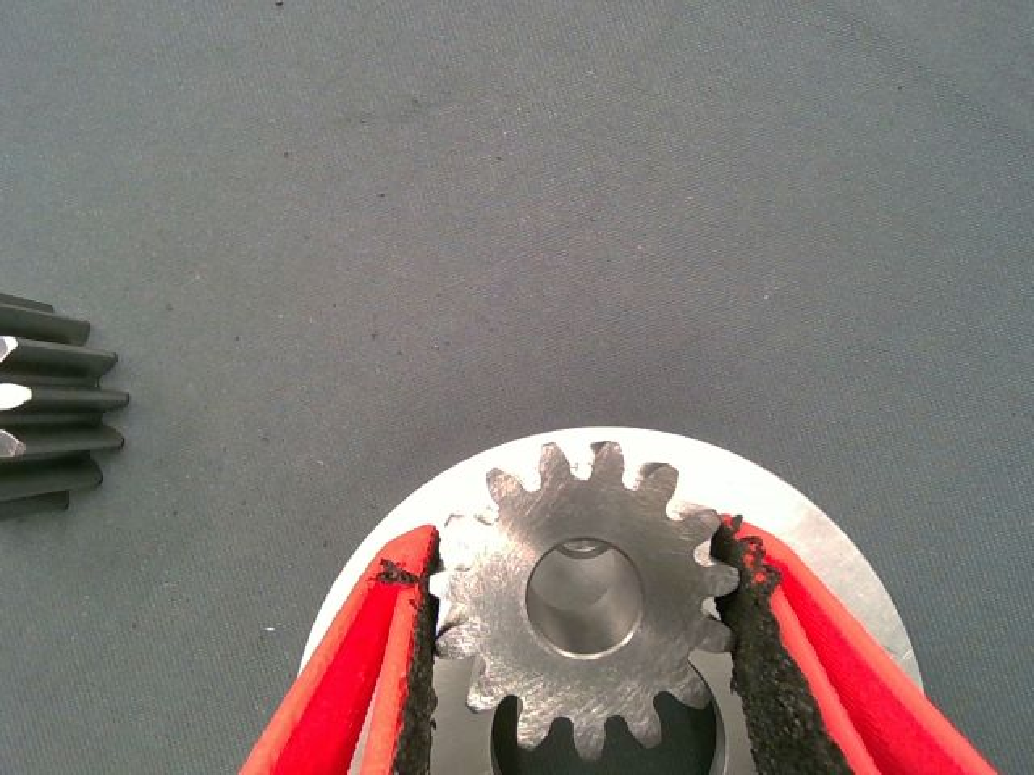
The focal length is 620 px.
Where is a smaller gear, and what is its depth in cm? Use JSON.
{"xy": [582, 648], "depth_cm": 7.9}
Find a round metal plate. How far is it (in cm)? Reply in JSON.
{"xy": [807, 533], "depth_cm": 13.3}
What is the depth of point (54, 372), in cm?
12.9
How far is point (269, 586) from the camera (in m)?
0.141
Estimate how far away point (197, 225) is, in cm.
14.4
